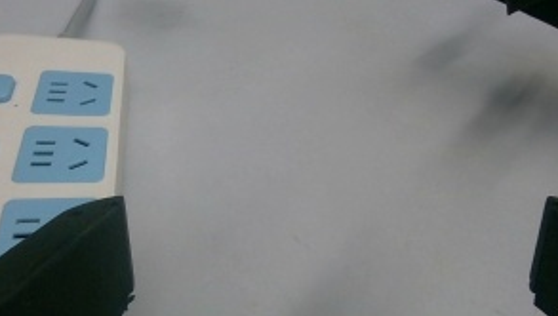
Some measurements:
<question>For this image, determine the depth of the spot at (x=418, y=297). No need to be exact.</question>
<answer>around 20 cm</answer>
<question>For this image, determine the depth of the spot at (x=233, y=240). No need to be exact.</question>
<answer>around 20 cm</answer>
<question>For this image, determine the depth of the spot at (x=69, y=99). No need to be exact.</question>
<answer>around 21 cm</answer>
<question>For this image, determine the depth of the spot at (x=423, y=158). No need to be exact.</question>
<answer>around 28 cm</answer>
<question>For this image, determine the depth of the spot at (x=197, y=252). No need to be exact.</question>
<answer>around 19 cm</answer>
